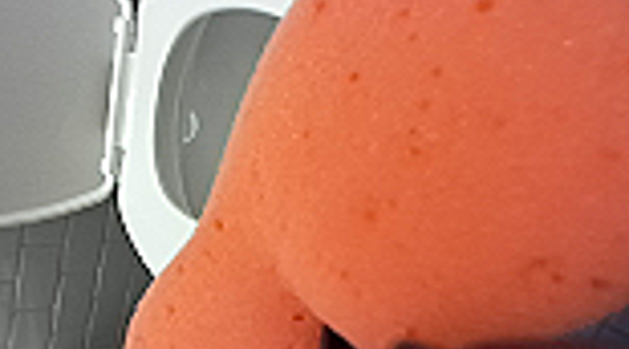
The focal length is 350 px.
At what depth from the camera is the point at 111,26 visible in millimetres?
449

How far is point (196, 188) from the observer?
470 millimetres

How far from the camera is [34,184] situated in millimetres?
431

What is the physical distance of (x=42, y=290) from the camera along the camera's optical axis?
734mm

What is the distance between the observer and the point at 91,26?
1.433 feet

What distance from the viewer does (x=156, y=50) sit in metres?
0.420

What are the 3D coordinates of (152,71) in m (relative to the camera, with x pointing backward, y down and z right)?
(-0.426, -0.128, -0.200)

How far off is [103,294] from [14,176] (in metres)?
0.535

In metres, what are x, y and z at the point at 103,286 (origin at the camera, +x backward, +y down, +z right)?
(-0.833, 0.273, -0.516)

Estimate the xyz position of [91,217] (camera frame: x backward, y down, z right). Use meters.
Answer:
(-0.759, 0.095, -0.497)

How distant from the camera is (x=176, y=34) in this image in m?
0.393

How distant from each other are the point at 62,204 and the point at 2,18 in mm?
230

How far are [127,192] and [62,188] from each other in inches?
3.41

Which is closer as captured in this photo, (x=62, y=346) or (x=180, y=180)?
(x=180, y=180)

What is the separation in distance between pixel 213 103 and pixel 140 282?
65.4 cm

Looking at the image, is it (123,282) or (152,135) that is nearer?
(152,135)

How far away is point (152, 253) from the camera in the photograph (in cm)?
40.9

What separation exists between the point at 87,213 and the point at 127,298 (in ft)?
0.911

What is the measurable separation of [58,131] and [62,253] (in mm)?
439

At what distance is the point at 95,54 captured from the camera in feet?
1.458

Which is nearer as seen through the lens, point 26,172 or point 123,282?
point 26,172
